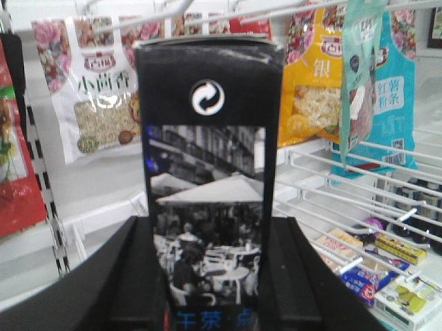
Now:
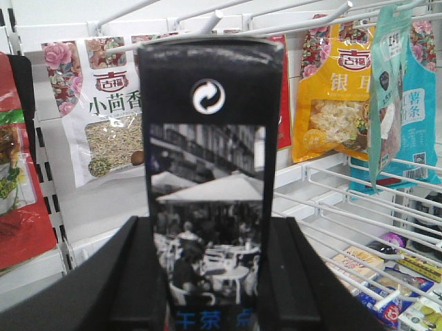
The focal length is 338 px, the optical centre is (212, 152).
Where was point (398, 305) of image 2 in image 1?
[374, 285]
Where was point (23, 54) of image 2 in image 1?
[13, 32]
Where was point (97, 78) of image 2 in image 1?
[86, 58]
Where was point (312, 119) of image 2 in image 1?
[296, 105]
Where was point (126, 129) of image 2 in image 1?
[113, 109]
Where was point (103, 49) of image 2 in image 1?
[92, 29]
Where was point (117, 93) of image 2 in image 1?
[104, 73]
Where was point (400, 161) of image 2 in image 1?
[379, 146]
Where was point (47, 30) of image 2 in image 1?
[37, 10]
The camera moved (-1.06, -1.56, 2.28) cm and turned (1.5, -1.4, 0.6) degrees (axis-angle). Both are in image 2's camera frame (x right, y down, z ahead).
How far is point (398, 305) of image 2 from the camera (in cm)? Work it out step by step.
Match in image 1: (374, 285)
Lens distortion: small
Corrected for the turn = (374, 285) rotated by (-1.5, 1.4, -0.6) degrees = (388, 295)
Shift in x = 388 − 398 = -10 px
Pixels from centre = 388 − 212 = 176 px
Depth = (focal length × move right − pixels from centre × move ahead) / shift = (338 × (-1.06) − 176 × 2.28) / (-10) = (-358.28 − 401.28) / (-10) = -759.56 / (-10) = 76.0 cm
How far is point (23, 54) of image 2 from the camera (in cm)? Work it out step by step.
Match in image 1: (13, 32)
Lens distortion: small
Corrected for the turn = (13, 32) rotated by (-1.5, 1.4, -0.6) degrees = (24, 45)
Shift in y = 45 − 54 = -9 px, too small to triangulate
Depth ≈ 39.1 cm
